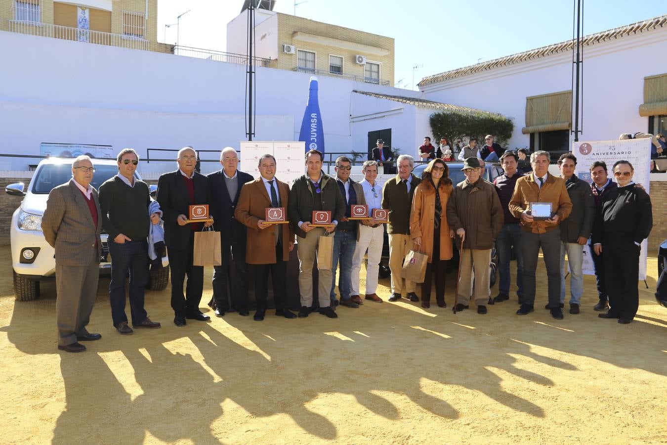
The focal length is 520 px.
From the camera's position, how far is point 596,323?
6.01 meters

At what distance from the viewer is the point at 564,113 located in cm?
2009

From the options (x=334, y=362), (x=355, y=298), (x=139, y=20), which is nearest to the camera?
(x=334, y=362)

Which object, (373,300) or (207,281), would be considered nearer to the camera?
(373,300)

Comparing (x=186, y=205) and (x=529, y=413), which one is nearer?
(x=529, y=413)

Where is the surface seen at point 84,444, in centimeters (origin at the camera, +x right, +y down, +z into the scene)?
(-153, 136, 317)

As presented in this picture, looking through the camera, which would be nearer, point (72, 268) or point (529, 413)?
point (529, 413)

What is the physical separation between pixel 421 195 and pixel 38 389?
181 inches

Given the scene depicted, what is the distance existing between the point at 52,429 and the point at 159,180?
9.76 ft

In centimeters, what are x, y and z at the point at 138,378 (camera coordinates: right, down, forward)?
(-161, 128, 425)

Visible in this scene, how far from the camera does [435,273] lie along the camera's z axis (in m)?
6.79

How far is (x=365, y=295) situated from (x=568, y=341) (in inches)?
107

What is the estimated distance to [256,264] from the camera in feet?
19.7

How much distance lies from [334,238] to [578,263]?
306 cm

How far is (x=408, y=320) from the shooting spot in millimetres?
6117

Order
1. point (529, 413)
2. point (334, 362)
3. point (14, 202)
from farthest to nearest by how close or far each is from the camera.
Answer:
point (14, 202)
point (334, 362)
point (529, 413)

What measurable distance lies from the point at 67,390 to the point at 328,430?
2.13 metres

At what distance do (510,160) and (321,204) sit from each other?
283 centimetres

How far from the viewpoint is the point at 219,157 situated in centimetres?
2080

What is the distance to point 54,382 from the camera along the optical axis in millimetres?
4137

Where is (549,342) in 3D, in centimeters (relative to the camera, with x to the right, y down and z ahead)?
(220, 122, 526)

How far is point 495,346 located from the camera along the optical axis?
5113 millimetres

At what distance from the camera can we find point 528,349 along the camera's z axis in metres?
5.02
